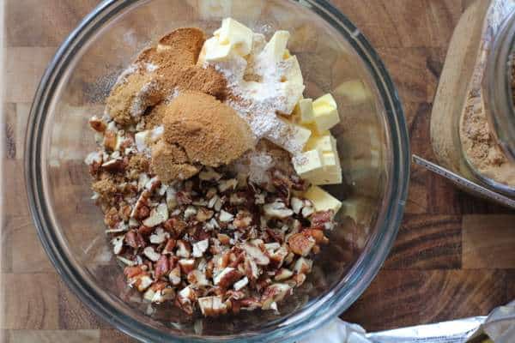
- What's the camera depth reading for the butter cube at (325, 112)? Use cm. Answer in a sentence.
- Seen from the camera, the butter cube at (325, 112) lies at a depth of 49.6 cm.
